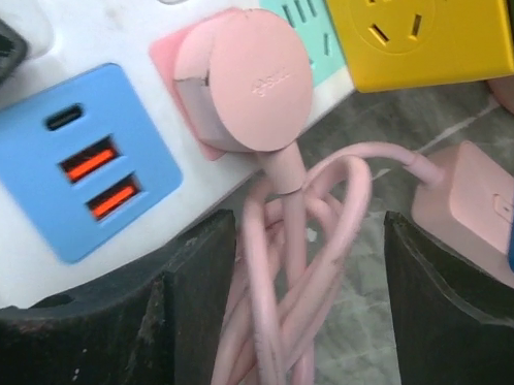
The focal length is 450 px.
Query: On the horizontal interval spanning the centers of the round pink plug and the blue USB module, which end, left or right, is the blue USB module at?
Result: left
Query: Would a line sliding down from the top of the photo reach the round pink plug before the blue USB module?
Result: yes
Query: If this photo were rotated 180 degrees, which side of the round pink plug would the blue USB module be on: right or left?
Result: right
